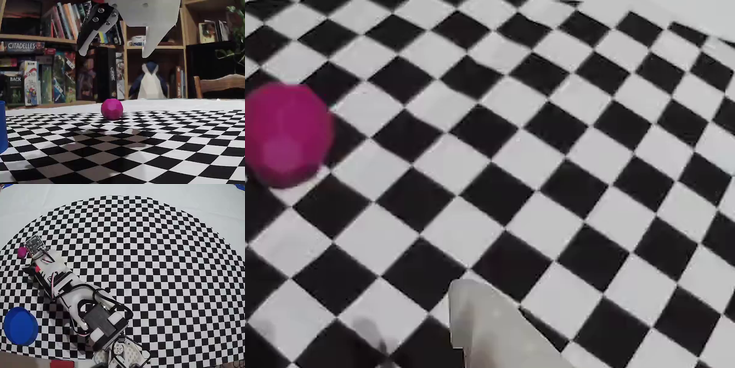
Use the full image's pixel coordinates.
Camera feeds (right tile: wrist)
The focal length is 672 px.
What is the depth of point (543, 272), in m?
0.210
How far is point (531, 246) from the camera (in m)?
0.216
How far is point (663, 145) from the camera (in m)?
0.241
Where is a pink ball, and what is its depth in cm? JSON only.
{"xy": [283, 133], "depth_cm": 20.7}
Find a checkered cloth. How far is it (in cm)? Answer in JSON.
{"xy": [467, 179], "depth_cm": 23.2}
